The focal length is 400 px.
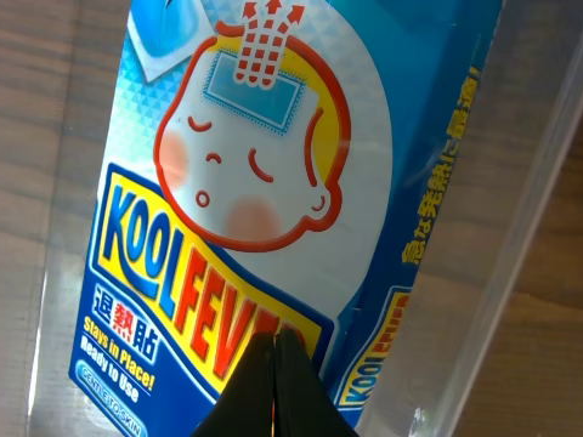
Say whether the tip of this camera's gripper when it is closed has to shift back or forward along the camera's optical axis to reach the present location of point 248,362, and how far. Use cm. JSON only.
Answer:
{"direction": "back", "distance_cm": 2.0}

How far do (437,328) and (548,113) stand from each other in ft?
0.358

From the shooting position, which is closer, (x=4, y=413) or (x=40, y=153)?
(x=40, y=153)

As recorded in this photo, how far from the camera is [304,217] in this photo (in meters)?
0.091

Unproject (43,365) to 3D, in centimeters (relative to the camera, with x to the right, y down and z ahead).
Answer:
(-11.4, 6.8, 17.5)

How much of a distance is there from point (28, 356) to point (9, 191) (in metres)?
0.076

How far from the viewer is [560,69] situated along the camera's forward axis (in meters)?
0.170

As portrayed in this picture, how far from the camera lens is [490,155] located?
0.176 metres

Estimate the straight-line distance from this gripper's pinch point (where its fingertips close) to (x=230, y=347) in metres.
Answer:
0.014

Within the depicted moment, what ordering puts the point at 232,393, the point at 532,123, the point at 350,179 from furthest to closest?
1. the point at 532,123
2. the point at 350,179
3. the point at 232,393

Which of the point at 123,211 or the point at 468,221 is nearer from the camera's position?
the point at 123,211

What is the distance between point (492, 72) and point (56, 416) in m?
0.251

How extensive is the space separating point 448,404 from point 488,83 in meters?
0.159

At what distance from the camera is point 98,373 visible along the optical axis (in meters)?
0.130

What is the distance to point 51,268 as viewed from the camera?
0.164 m

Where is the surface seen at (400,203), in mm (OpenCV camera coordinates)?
(23, -3, 85)

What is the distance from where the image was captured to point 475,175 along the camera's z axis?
0.584 feet

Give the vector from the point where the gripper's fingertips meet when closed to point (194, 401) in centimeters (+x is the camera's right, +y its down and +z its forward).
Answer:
(-2.3, 1.8, 1.6)

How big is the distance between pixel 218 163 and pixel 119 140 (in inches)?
1.46

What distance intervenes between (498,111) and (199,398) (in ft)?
0.533

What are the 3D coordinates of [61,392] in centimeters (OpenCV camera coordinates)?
(-10.8, 8.2, 18.0)

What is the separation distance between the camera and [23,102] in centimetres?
14.7

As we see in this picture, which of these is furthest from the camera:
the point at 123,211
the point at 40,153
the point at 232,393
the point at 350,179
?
the point at 40,153

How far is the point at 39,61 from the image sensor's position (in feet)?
0.474

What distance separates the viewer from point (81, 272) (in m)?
0.166

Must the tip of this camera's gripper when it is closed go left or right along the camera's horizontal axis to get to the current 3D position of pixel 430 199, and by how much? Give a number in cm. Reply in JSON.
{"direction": "right", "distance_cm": 3.5}

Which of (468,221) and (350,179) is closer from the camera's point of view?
(350,179)
